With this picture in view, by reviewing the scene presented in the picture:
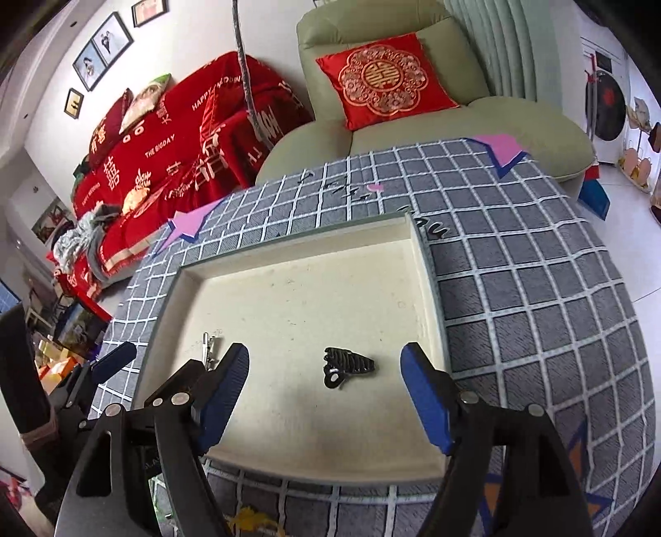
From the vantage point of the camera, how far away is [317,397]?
0.177 m

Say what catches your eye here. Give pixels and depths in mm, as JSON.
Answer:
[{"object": "black clip", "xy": [349, 366], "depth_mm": 172}]

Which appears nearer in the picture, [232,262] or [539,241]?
[539,241]

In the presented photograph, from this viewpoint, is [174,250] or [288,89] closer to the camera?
[174,250]

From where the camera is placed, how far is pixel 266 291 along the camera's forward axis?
0.857ft

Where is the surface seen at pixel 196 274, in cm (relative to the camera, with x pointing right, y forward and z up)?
(-16.9, 30.8, 1.1)

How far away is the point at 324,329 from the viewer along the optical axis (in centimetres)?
21.2

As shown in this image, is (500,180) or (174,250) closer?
(500,180)

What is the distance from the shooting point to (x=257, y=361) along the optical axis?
213mm

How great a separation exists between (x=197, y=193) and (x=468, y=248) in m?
0.940

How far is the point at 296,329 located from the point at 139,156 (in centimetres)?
189.0

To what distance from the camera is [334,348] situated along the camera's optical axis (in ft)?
0.600

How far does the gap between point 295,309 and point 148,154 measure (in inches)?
70.87

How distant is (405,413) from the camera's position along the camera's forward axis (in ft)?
0.493

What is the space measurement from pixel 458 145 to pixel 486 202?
0.153m

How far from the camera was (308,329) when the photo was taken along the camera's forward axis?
0.709 feet

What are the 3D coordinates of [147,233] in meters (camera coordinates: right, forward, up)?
(-0.886, 1.042, 0.248)

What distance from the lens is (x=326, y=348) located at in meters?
0.187
